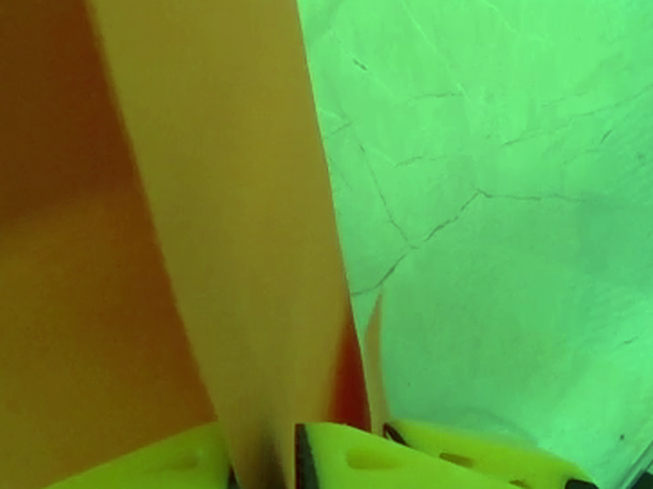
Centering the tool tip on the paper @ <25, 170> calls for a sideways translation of 3.7 cm to the left.
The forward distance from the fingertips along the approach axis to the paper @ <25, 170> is 2.9 cm.
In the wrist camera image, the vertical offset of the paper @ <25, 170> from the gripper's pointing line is 2.9 cm up.
